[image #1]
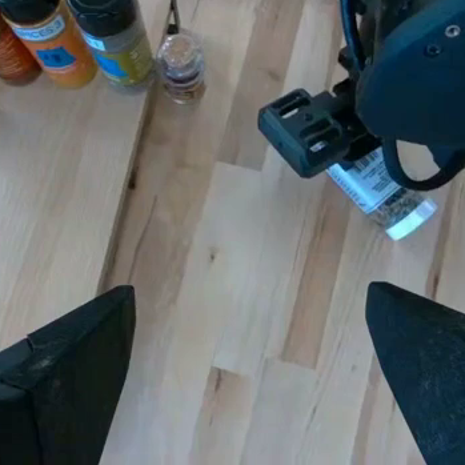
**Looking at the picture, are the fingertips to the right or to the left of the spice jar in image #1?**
Right.

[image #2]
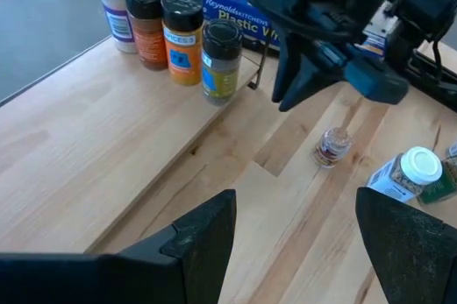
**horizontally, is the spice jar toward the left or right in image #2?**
Right.

